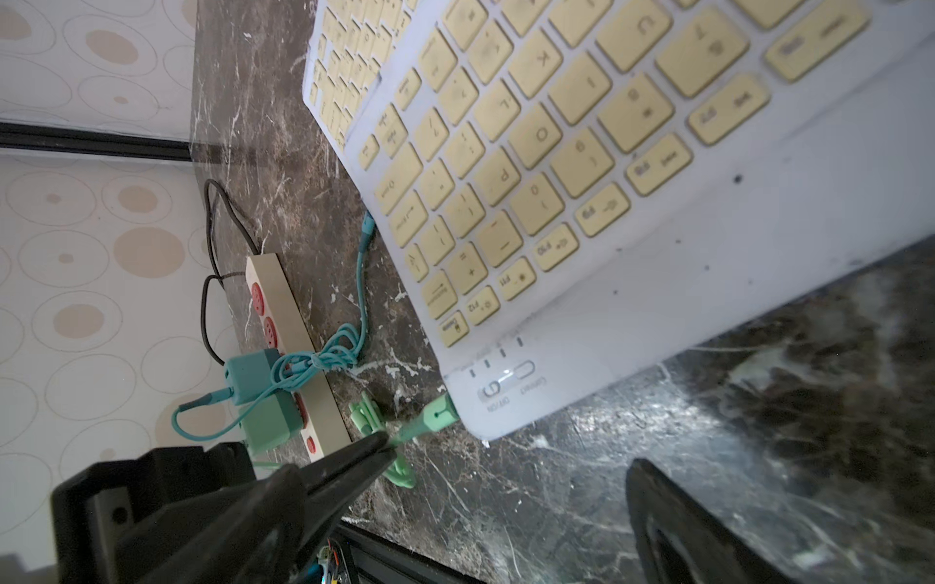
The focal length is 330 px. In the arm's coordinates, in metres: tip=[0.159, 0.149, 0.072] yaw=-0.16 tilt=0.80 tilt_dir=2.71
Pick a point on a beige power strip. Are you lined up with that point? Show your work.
Beige power strip: at (326, 436)
Going straight down, the gripper lands at: (523, 429)
Offset right in the image ~ -0.239 m
Offset up in the image ~ -0.145 m
Image right, in the arm's axes = (cos(yaw), sin(yaw)) = (cos(-0.16), sin(-0.16)) = (0.987, -0.159)
Image up, in the arm's axes = (-sin(yaw), cos(yaw)) = (0.159, 0.987)
Move = offset right * image right + offset up * image up = -0.239 * (0.987, -0.159) + (-0.145) * (0.159, 0.987) = (-0.259, -0.105) m
New position = tip + move = (0.159, 0.149) + (-0.259, -0.105) = (-0.100, 0.044) m
Distance to move = sqrt((-0.259)**2 + (-0.105)**2) = 0.279 m
Lined up (within 0.02 m)? 0.279 >= 0.02, so no
